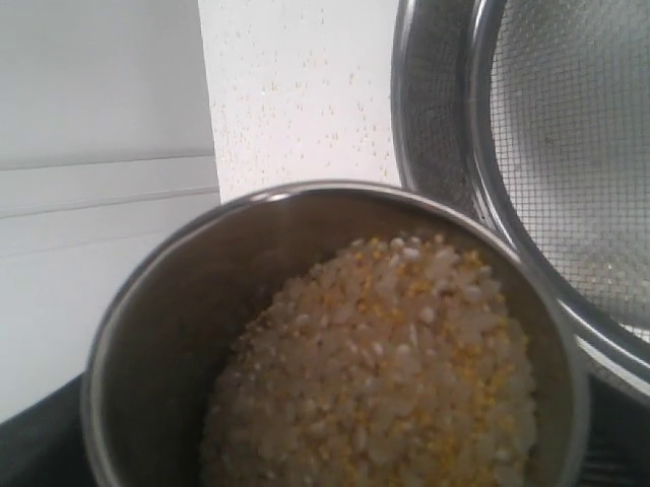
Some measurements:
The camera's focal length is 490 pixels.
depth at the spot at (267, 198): 3.5 in
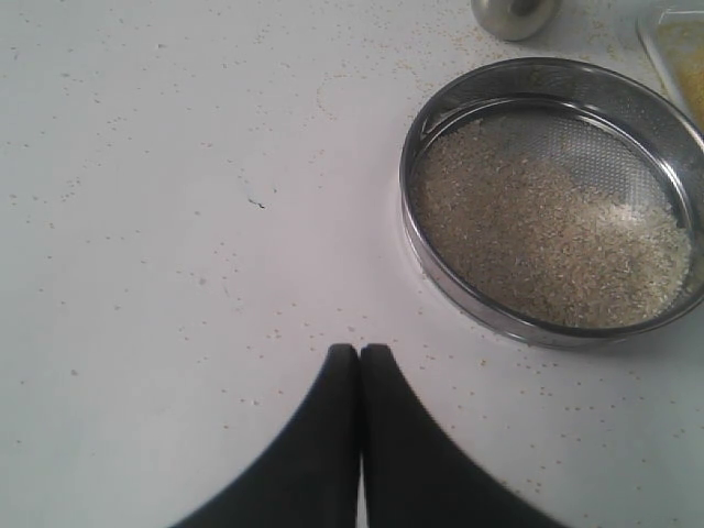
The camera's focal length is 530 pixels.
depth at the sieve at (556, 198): 11.5 in
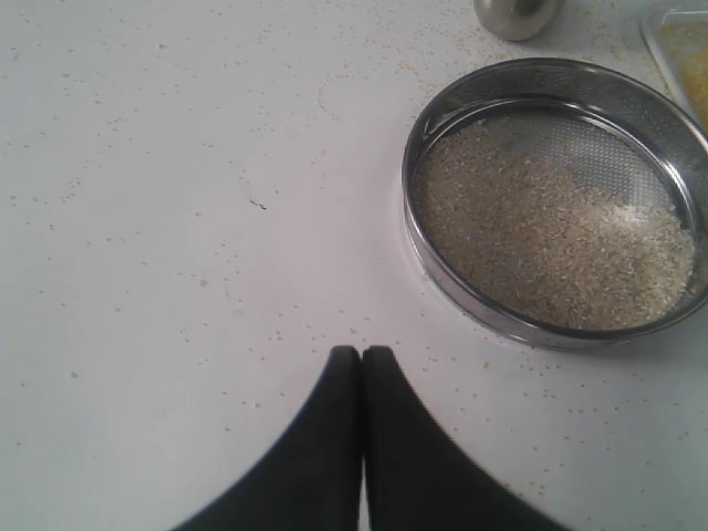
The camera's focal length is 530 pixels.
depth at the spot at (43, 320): 10.7 in
